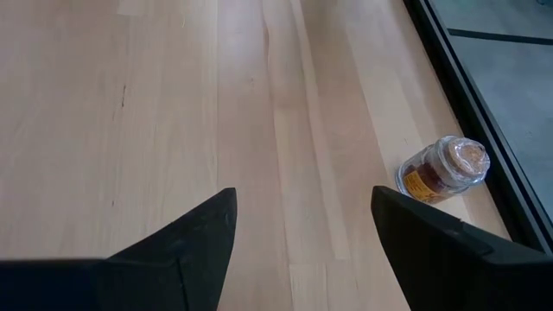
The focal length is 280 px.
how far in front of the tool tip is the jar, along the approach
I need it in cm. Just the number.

8.6

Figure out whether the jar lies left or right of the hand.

right

